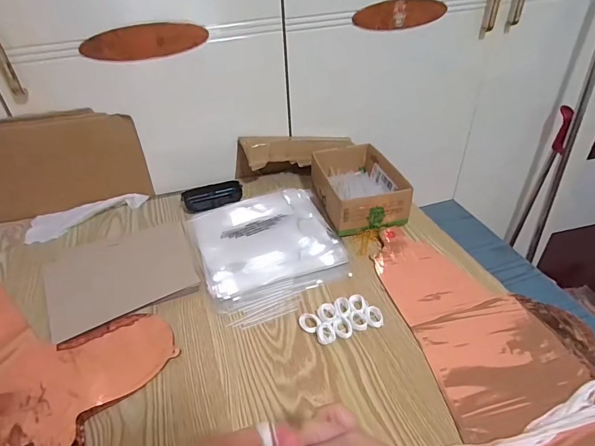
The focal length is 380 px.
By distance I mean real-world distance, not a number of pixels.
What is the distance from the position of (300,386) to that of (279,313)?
10.9cm

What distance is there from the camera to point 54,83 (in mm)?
613

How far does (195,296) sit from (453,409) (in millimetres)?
353

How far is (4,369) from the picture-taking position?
18.18 inches

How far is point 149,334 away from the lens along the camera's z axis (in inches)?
19.52

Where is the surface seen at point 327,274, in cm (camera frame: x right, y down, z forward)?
(4.4, 7.6, 56.7)

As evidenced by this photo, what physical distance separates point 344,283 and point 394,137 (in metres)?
0.661

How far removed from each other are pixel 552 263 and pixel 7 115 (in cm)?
174.5

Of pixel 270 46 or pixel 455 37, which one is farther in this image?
pixel 455 37

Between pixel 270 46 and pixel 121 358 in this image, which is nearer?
pixel 121 358

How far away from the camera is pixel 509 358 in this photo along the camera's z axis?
1.453 feet

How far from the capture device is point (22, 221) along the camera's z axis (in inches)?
27.55

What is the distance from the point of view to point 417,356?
17.94 inches

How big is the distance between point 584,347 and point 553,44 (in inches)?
31.52

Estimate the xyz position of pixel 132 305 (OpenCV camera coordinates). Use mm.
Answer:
(-256, 127, 592)

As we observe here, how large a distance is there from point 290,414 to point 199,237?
32.7cm

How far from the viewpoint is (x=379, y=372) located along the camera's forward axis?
44.1 centimetres

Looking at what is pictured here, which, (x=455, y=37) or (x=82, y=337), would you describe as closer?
(x=82, y=337)

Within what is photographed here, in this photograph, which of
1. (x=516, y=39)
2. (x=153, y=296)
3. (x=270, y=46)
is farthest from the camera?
(x=516, y=39)

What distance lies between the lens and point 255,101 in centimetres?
75.3

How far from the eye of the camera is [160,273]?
0.623 meters

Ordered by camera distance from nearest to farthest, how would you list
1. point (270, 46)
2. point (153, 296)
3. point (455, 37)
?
point (153, 296), point (270, 46), point (455, 37)

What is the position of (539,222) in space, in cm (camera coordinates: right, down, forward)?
(72.2, -0.1, 113.9)
